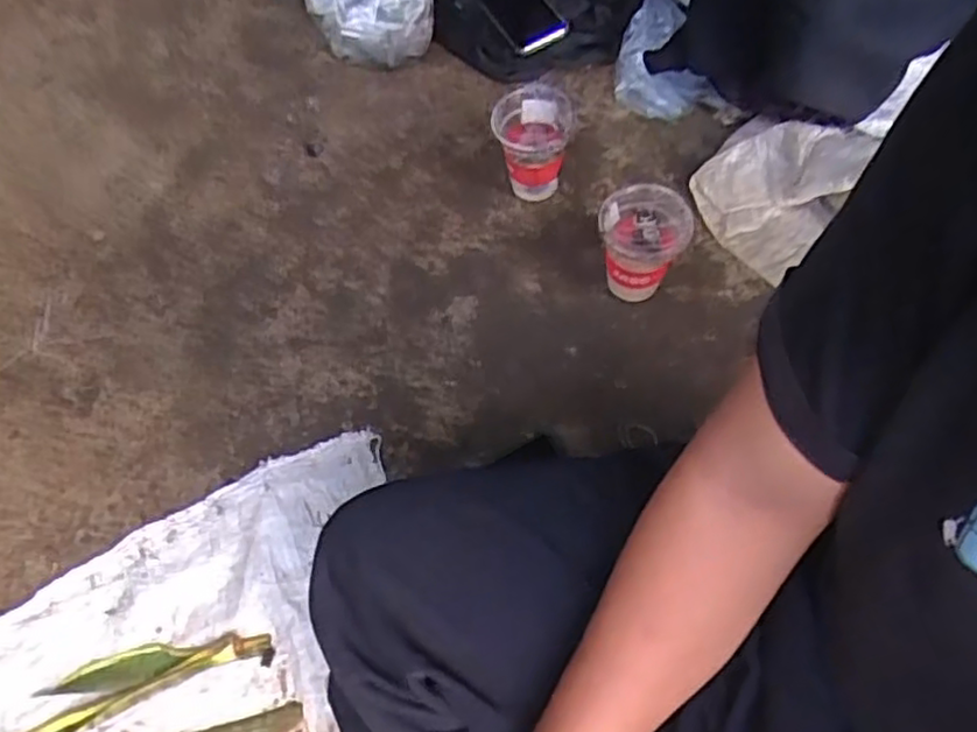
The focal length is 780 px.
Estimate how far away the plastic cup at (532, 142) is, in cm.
92.6
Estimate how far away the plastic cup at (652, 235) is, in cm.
85.4
